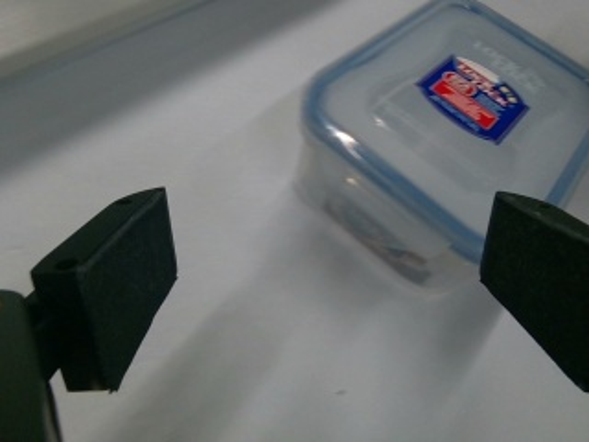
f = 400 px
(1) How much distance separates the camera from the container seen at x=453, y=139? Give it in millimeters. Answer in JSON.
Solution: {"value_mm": 135}
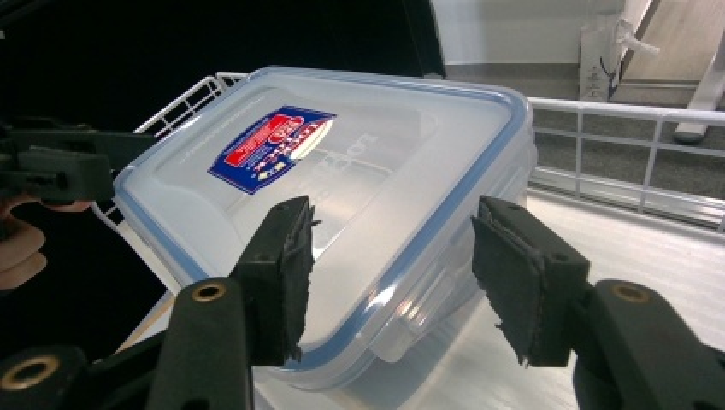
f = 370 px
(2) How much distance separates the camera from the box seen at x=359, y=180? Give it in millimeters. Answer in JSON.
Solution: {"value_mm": 115}
